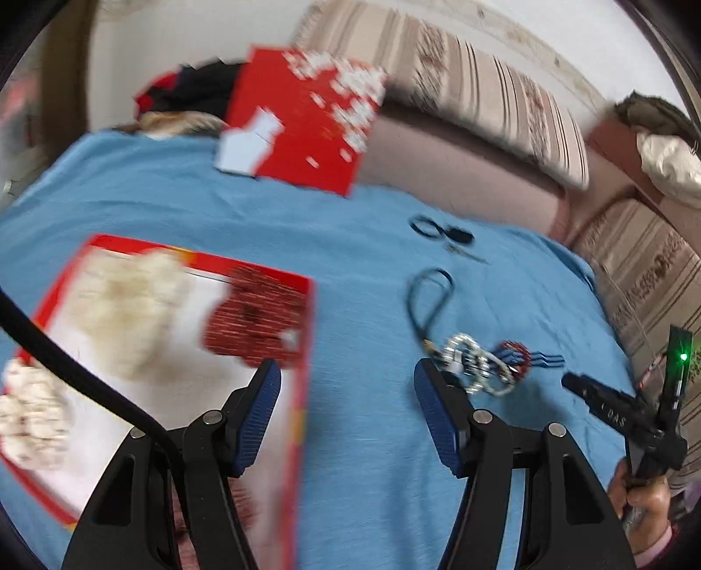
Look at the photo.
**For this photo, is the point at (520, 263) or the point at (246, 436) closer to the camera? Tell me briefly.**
The point at (246, 436) is closer.

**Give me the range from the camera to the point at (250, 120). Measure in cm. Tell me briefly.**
Looks like 35 centimetres.

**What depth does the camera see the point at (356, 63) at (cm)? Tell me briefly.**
About 31 centimetres.

